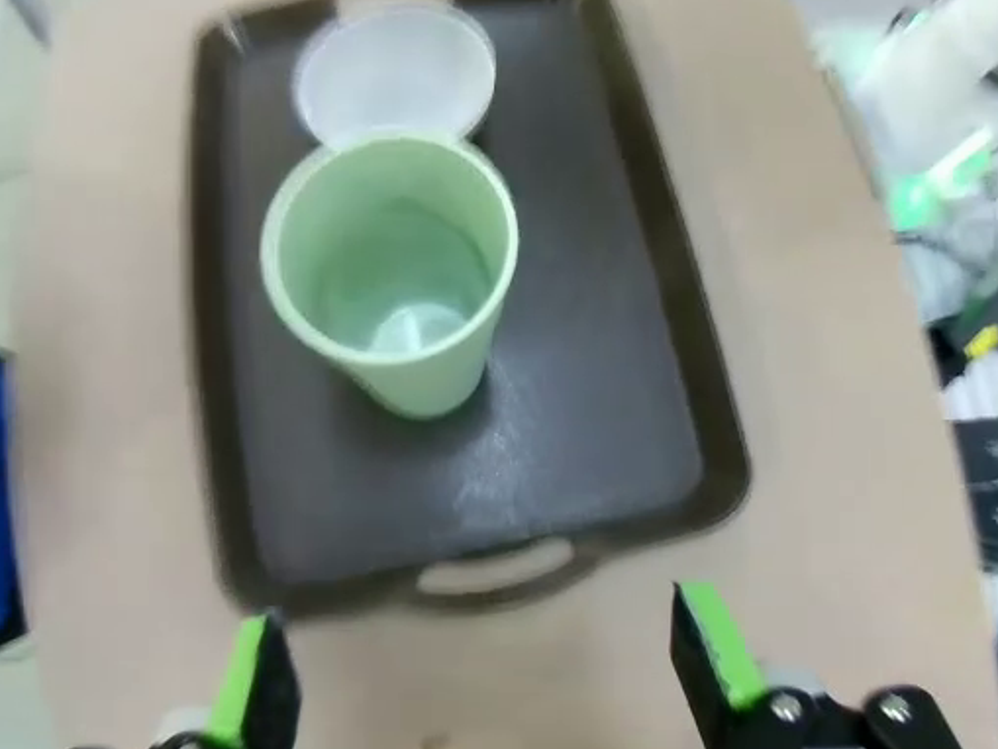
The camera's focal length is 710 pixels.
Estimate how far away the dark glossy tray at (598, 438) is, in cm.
40.8
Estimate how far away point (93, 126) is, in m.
0.42
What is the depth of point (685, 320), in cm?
40.2
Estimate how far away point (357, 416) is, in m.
0.38
